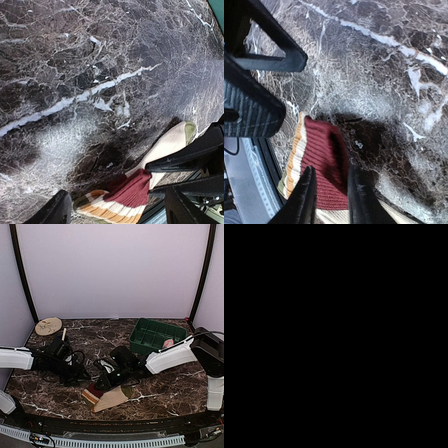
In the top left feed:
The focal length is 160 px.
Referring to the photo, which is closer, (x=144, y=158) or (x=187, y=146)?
(x=187, y=146)

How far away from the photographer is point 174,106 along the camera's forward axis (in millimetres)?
210

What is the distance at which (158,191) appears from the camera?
121 millimetres

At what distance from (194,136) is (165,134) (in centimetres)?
12.3

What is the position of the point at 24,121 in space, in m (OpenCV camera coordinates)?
(-0.062, 0.007, 0.102)

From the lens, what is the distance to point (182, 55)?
0.640 ft

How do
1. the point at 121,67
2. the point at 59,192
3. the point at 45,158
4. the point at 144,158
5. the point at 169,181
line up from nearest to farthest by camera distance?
the point at 59,192 < the point at 45,158 < the point at 121,67 < the point at 144,158 < the point at 169,181

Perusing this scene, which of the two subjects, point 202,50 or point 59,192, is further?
point 202,50

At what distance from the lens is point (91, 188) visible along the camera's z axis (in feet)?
0.51

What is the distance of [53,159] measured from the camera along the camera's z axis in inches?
4.85

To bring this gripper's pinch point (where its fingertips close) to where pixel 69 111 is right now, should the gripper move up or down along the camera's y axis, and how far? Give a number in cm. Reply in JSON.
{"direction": "up", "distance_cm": 5.3}

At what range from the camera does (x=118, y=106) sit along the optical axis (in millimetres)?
151

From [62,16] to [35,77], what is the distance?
4.8cm

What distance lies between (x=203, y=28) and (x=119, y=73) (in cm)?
20.2

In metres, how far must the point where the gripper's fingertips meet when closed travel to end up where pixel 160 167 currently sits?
0.06

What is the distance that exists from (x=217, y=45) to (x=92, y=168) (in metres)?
0.34

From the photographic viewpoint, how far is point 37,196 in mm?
120

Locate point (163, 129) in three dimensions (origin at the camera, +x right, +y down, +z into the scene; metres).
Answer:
(0.069, 0.023, 0.207)

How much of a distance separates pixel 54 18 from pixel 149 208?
0.32 metres

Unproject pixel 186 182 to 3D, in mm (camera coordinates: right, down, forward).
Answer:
(61, 57, 113)

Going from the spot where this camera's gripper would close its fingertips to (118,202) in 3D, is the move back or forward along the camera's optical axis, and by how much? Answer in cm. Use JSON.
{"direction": "forward", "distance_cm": 3.7}

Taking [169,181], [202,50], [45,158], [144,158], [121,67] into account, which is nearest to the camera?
[45,158]

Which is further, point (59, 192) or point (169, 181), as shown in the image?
point (169, 181)

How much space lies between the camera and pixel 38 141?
0.366 ft

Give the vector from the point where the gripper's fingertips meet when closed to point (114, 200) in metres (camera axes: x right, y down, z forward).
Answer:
(-0.002, 0.024, 0.034)

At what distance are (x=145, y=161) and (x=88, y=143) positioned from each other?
0.09 meters

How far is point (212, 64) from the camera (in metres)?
0.27
